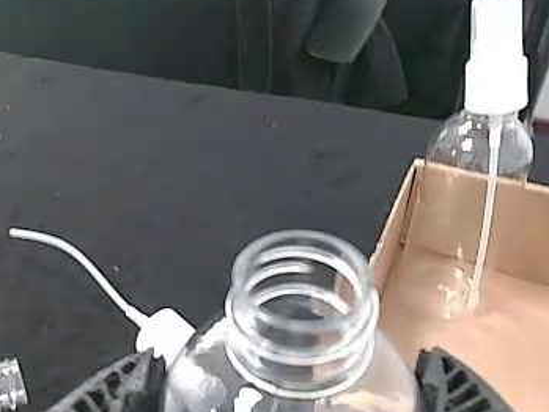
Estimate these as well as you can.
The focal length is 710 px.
Looking through the camera, the spot at (60, 200) is about 40.2 cm away.
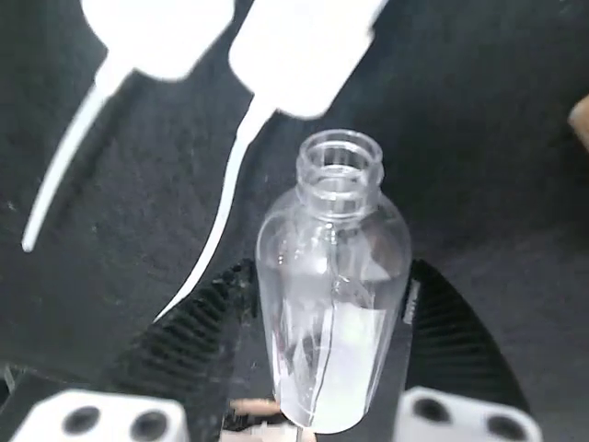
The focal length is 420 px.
Looking through the camera, the spot at (499, 324) is about 16.6 cm away.
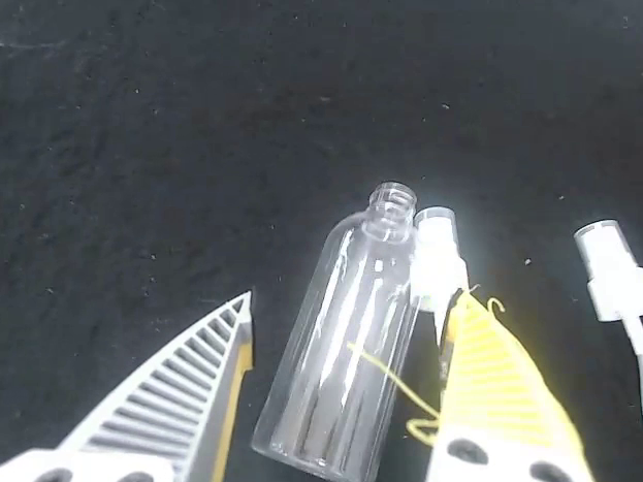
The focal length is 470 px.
Looking through the camera, the spot at (374, 91) is about 25.6 cm away.
